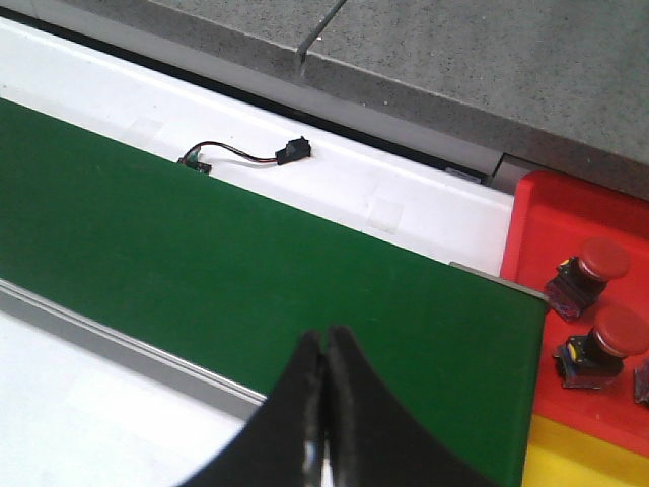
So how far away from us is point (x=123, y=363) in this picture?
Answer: 0.389 meters
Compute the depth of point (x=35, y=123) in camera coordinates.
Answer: 0.438 meters
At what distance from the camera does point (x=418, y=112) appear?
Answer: 0.494 meters
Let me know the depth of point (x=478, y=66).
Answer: 0.508 meters
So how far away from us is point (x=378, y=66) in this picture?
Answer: 0.493 meters
